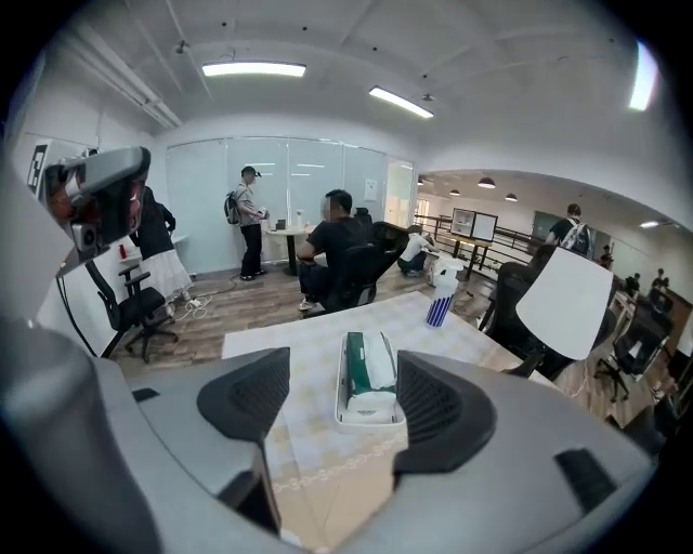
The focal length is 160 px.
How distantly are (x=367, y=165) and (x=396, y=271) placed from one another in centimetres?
230.1

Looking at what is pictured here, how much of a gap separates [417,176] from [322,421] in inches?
188.02

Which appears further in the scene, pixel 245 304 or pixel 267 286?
pixel 267 286

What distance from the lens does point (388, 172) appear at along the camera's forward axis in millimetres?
3322

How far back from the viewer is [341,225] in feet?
3.76

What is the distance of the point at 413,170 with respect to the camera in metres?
3.56

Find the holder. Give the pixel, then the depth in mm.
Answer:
(371, 413), 243 mm

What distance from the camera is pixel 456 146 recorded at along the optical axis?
2559 mm

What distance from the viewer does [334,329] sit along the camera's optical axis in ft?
1.64

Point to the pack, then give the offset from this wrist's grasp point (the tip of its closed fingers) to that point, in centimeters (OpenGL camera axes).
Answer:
(365, 365), offset (4.6, -12.0, -17.4)

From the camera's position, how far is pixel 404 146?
10.432 feet

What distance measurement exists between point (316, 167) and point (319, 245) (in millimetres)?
2353

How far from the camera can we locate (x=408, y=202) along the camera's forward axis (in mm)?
3887

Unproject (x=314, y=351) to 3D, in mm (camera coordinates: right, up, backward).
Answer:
(-81, -213, -415)

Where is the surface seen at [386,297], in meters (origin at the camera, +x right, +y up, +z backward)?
(0.559, -0.327, -2.144)

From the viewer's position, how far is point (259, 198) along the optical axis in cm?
252.2

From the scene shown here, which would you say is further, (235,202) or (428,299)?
(235,202)

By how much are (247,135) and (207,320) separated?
2.87 metres

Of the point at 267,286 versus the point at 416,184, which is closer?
the point at 267,286
